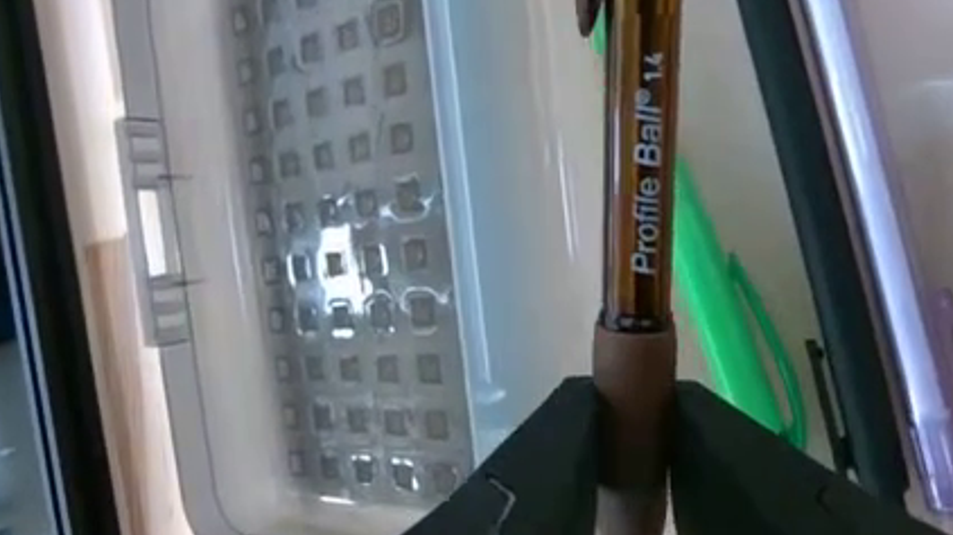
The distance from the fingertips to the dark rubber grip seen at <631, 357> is 1.9 cm.
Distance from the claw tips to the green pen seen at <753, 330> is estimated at 5.3 cm.
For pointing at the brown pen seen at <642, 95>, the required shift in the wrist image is up.
